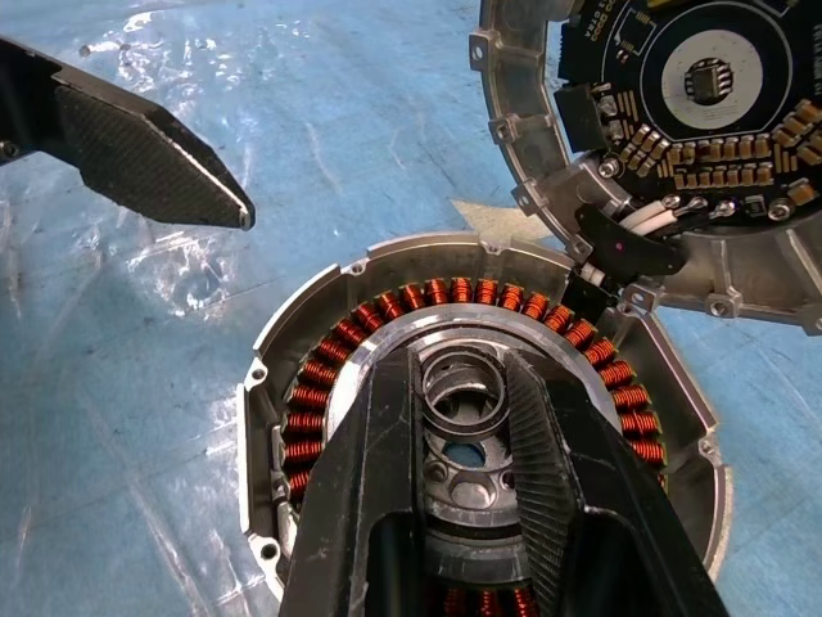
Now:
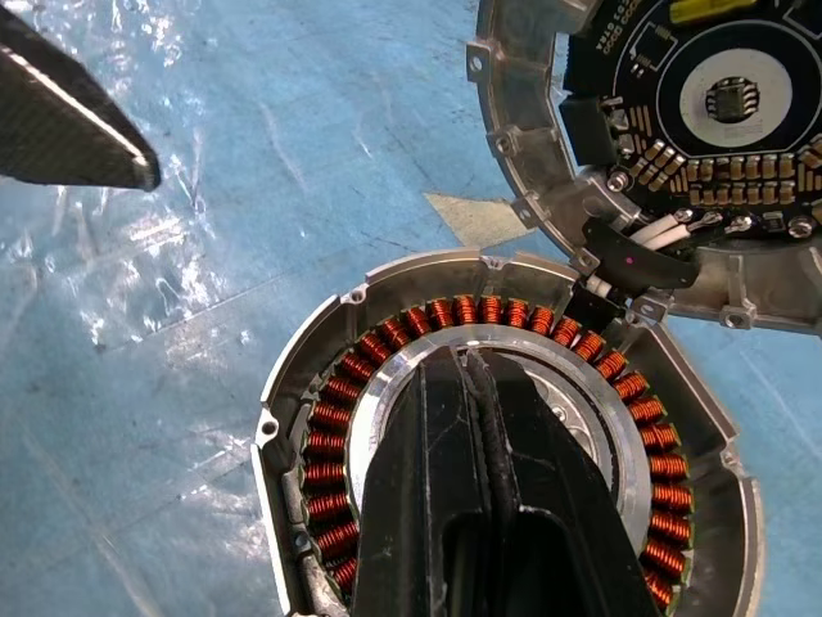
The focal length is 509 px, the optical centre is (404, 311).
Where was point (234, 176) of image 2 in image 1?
[277, 182]
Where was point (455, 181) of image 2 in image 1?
[479, 191]
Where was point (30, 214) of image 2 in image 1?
[100, 209]
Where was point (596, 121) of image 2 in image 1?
[587, 107]
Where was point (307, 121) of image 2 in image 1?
[347, 137]
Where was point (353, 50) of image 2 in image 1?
[393, 79]
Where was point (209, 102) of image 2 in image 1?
[262, 121]
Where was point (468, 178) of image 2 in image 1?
[493, 188]
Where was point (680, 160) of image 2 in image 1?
[664, 144]
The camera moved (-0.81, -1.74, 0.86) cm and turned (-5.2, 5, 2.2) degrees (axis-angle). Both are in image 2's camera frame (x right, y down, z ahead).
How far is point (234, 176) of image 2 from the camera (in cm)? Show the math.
Match in image 1: (277, 182)
Lens distortion: small
With the camera's turn undone = (277, 182) rotated by (5.2, -5, -2.2) degrees = (218, 133)
Disparity in y = 133 - 176 = -43 px
Pixels from centre = 133 - 311 = -178 px
Depth = (focal length * move down - pixels from centre * move ahead) / disparity = (509 * (-1.74) - (-178) * 0.86) / (-43) = (-885.66 - (-153.08)) / (-43) = -732.58 / (-43) = 17.0 cm
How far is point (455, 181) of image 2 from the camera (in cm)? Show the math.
Match in image 1: (479, 191)
Lens distortion: small
With the camera's turn undone = (479, 191) rotated by (5.2, -5, -2.2) degrees = (430, 140)
Disparity in y = 140 - 181 = -41 px
Pixels from centre = 140 - 311 = -171 px
Depth = (focal length * move down - pixels from centre * move ahead) / disparity = (509 * (-1.74) - (-171) * 0.86) / (-41) = (-885.66 - (-147.06)) / (-41) = -738.6 / (-41) = 18.0 cm
